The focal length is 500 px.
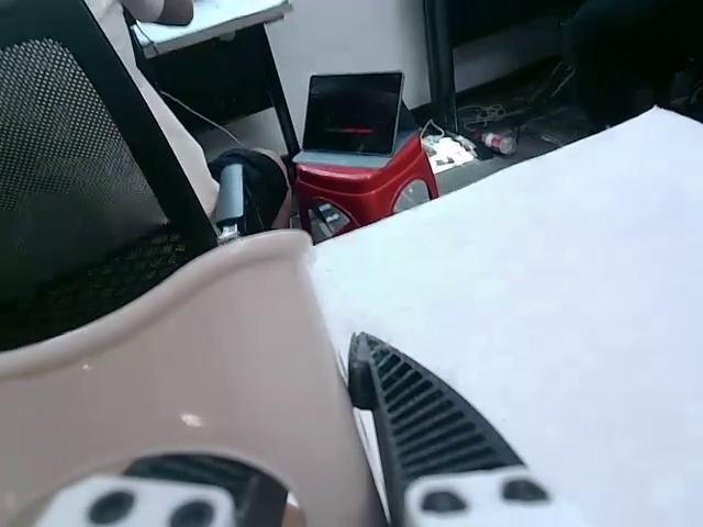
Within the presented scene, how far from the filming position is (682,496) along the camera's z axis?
0.636 feet

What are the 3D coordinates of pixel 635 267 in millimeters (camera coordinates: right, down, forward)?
(163, 7, 283)

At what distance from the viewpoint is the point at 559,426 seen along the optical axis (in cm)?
22.7

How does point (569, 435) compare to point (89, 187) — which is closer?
point (569, 435)

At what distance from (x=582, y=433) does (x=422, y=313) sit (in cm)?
10.4

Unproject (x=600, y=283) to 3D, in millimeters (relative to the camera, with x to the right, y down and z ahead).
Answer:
(143, 16, 280)

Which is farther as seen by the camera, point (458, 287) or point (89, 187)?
point (89, 187)

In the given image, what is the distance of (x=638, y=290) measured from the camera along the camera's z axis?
27.1cm

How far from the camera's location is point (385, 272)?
32.7 cm

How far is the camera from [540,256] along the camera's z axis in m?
0.306

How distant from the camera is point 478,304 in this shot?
0.950 feet

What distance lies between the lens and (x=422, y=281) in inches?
12.34

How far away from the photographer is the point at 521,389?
245 millimetres

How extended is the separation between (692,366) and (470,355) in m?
0.101

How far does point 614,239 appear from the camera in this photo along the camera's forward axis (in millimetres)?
301

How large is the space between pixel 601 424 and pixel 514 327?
0.211 feet

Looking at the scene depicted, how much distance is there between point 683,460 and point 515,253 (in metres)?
0.142

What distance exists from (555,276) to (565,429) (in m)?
0.097

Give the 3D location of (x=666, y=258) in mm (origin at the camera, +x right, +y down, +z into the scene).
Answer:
(180, 2, 282)

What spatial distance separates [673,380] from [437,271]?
135 millimetres
